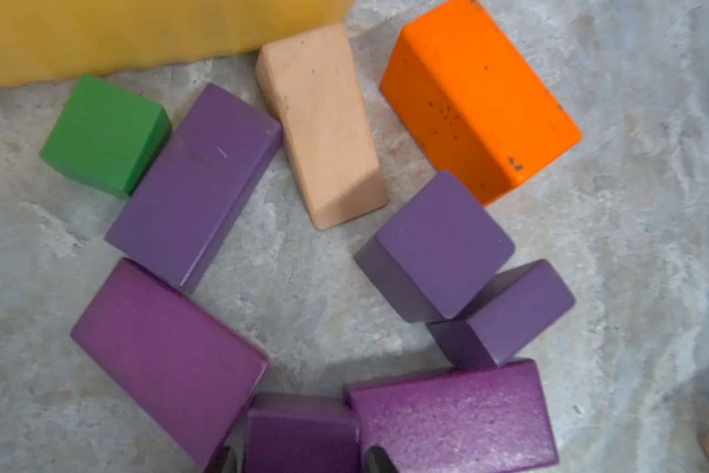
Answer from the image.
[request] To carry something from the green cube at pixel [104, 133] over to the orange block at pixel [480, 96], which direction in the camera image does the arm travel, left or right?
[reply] right
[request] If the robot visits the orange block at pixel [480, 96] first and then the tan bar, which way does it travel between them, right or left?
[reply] left
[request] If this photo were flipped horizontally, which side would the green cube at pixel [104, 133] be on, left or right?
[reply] right
